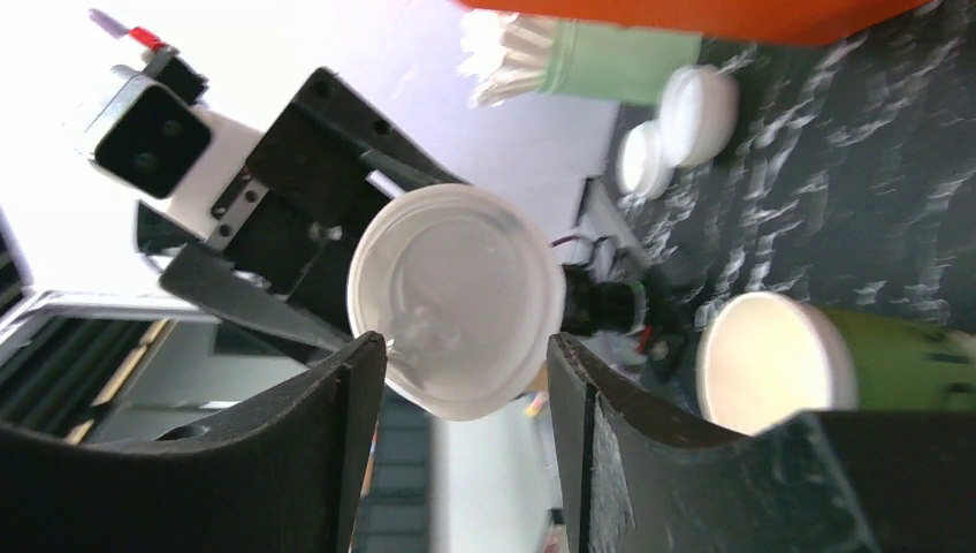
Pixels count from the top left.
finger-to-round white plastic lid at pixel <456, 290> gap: 5.4cm
